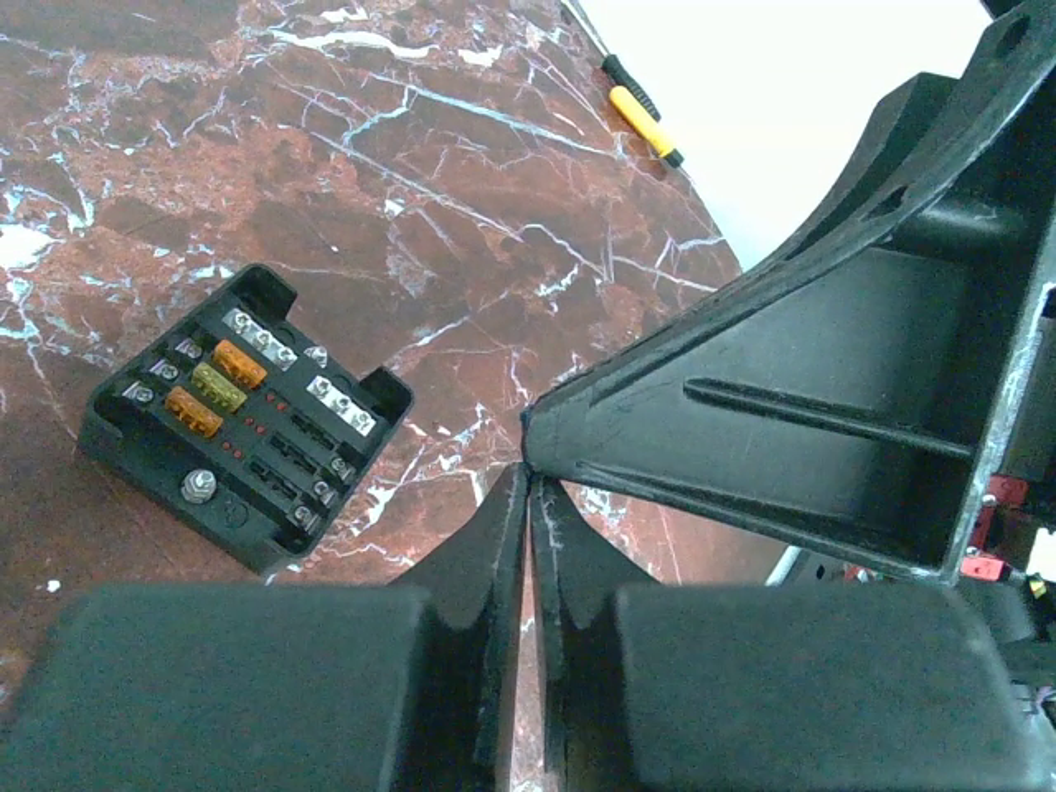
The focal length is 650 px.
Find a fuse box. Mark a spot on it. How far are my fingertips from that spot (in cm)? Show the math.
Where the fingertips would meet: pixel (502, 475), depth ≈ 15.0 cm
Fuse box: pixel (233, 419), depth ≈ 22.6 cm
Forward = object depth − fingertip depth = 22.6 − 15.0 = 7.6 cm
Right of the fingertips ≈ -9.8 cm
Down from the fingertips ≈ -1.0 cm
Distance = √(forward² + right² + down²) = √(7.6² + (-9.8)² + (-1.0)²) = 12.4 cm
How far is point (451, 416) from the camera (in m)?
0.318
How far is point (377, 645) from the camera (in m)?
0.033
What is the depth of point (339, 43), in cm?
37.5
